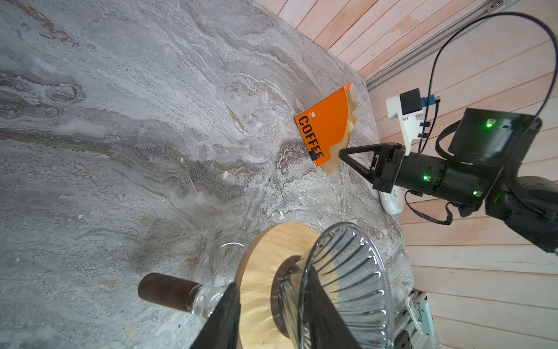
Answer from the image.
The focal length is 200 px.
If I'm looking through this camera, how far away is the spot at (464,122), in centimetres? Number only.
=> 26.9
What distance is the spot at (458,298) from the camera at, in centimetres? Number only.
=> 59.0
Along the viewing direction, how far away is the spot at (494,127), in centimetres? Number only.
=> 24.6
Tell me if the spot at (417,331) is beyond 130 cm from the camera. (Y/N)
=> N
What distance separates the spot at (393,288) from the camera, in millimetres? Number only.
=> 532
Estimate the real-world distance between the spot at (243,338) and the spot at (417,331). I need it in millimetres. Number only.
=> 668
